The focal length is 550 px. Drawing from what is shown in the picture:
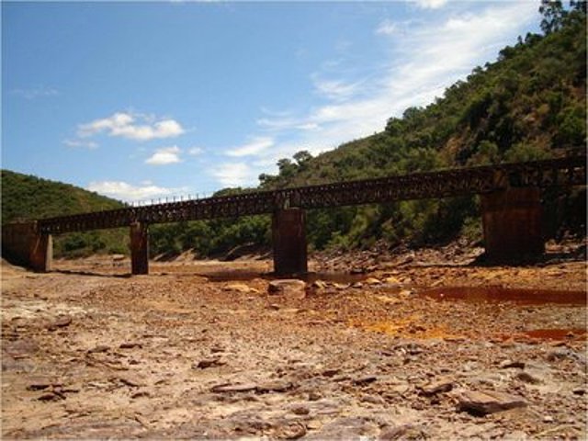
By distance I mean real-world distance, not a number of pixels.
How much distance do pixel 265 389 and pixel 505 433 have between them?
400 centimetres

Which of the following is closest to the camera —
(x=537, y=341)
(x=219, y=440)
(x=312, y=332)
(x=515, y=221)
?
(x=219, y=440)

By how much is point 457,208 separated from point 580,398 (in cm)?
4268

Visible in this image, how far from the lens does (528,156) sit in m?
45.3

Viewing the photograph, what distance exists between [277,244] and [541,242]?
1948cm

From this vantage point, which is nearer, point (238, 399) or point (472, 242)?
point (238, 399)

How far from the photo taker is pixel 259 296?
2666cm

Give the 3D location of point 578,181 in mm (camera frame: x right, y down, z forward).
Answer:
(17787, -2443, 34344)

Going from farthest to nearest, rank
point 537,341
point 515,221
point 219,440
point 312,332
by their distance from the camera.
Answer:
point 515,221 → point 312,332 → point 537,341 → point 219,440

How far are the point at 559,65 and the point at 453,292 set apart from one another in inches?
1764

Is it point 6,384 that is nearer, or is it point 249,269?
point 6,384

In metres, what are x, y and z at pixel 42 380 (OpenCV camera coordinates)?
(-4.76, 3.04, 10.41)

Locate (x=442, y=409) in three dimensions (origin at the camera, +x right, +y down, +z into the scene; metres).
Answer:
(2.18, 2.77, 8.05)

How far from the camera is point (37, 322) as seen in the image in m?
17.6

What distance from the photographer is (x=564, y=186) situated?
3519 cm

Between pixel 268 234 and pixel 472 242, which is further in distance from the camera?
pixel 268 234

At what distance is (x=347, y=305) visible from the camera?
21.7 metres

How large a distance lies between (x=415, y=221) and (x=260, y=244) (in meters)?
31.0

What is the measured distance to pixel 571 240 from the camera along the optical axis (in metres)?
37.7

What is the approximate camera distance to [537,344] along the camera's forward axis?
12125 mm

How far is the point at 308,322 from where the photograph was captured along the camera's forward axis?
17.5 m

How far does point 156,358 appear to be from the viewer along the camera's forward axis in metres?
12.3

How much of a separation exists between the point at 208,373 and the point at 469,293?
17.1 meters
